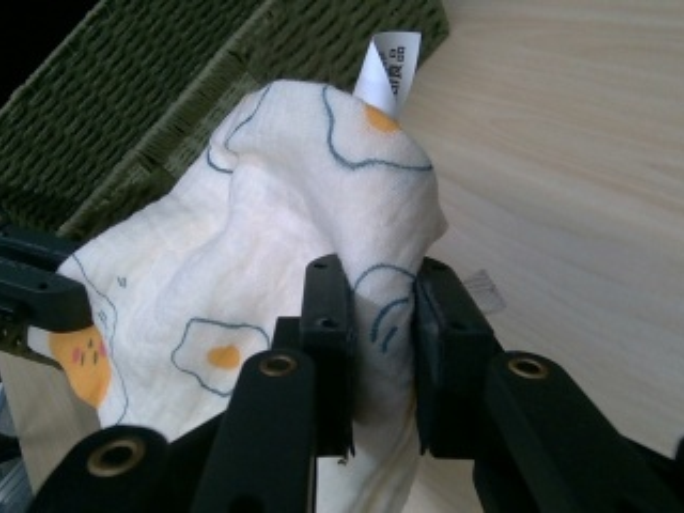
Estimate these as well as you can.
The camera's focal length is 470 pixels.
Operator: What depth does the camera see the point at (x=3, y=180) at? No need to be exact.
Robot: Roughly 45 centimetres
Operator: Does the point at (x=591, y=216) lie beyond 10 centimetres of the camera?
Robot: Yes
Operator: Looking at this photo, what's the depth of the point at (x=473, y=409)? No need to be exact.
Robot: Roughly 7 centimetres
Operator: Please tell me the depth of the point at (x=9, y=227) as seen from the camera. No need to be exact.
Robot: Roughly 17 centimetres
